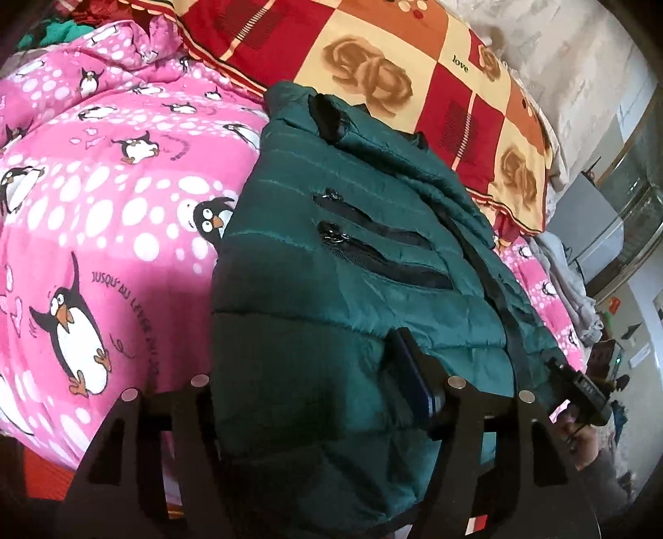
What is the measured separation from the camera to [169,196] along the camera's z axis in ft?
0.390

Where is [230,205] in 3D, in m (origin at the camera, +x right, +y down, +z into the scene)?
(-0.059, -0.040, 0.142)

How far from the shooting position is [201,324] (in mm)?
100

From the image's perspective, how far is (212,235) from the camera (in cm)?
12.3

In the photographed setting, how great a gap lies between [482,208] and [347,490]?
2.294 feet

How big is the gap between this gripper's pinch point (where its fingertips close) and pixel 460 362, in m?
0.081

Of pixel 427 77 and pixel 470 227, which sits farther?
pixel 427 77

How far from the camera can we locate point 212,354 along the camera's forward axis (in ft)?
0.254

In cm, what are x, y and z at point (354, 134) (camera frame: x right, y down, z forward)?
(2.6, -14.1, 23.3)

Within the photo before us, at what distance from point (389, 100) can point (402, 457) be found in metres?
0.560

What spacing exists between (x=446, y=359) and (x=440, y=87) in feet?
1.996

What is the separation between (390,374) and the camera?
0.335ft

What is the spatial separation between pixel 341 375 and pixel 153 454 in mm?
73

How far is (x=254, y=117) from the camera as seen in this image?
0.910 feet

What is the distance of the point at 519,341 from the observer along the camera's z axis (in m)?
0.175

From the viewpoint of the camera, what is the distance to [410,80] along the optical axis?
421 mm

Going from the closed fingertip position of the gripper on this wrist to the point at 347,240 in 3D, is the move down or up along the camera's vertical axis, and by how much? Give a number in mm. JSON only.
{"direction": "up", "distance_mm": 53}

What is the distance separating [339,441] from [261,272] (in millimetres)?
69

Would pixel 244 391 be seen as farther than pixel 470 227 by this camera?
No

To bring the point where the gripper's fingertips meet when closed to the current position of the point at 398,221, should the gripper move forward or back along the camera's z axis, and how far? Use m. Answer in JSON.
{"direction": "forward", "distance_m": 0.073}

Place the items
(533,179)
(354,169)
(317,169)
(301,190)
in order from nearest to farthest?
(301,190)
(317,169)
(354,169)
(533,179)

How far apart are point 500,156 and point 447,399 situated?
0.743 metres

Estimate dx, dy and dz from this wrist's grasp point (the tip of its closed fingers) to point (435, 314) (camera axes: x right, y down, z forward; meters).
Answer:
(0.064, -0.009, 0.013)

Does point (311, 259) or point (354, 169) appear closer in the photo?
point (311, 259)

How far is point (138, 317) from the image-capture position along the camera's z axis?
0.085 metres

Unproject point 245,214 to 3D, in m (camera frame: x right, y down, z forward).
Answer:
(-0.040, -0.028, 0.117)

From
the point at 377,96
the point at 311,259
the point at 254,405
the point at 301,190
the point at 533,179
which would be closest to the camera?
the point at 254,405
